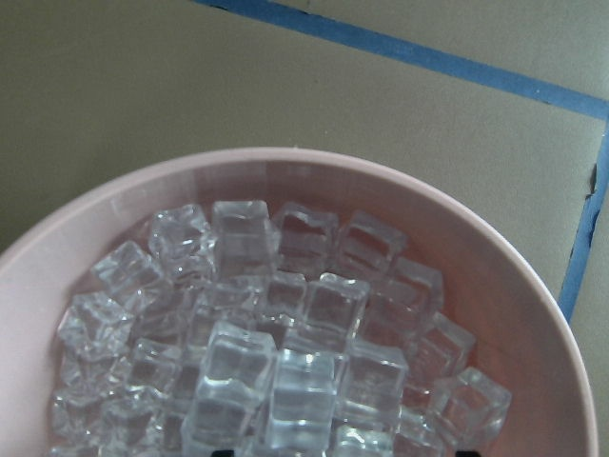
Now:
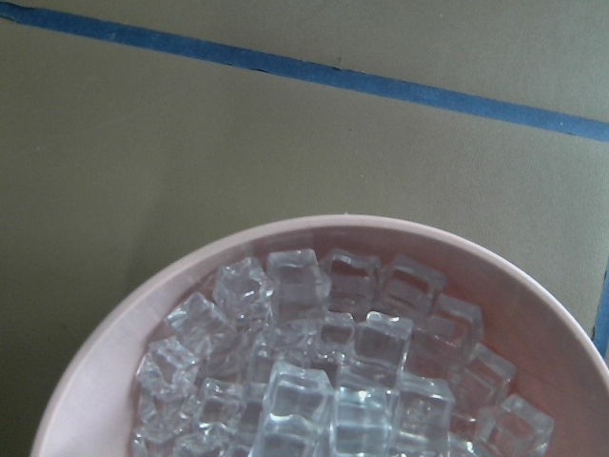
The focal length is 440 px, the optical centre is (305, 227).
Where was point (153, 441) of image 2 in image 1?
[74, 404]
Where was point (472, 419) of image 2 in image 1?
[426, 391]
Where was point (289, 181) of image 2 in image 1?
[247, 133]
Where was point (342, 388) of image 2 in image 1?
[286, 351]
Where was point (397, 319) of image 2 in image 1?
[353, 281]
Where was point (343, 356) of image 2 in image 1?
[292, 320]
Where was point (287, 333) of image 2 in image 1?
[230, 290]
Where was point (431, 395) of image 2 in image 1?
[383, 362]
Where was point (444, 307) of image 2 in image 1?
[404, 271]
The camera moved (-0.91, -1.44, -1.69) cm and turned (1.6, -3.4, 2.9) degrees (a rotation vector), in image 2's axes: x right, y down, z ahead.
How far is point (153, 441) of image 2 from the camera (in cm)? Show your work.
Same point in image 1: (74, 404)
Lens distortion: small
Corrected for the turn = (74, 404) rotated by (-1.6, 3.4, -2.9) degrees = (113, 424)
Parallax in x = 113 - 153 = -40 px
Pixels from centre = 113 - 305 = -192 px
Depth = (focal length × move right - pixels from centre × move ahead) / parallax = (440 × (-0.91) - (-192) × (-1.69)) / (-40) = (-400.4 - 324.48) / (-40) = -724.88 / (-40) = 18.1 cm
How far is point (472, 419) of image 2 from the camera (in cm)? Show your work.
Same point in image 1: (426, 391)
Lens distortion: small
Corrected for the turn = (426, 391) rotated by (-1.6, 3.4, -2.9) degrees = (465, 401)
Parallax in y = 401 - 419 = -18 px
Pixels from centre = 401 - 227 = 174 px
Depth = (focal length × move down - pixels from centre × move ahead) / parallax = (440 × (-1.44) - 174 × (-1.69)) / (-18) = (-633.6 - (-294.06)) / (-18) = -339.54 / (-18) = 18.9 cm
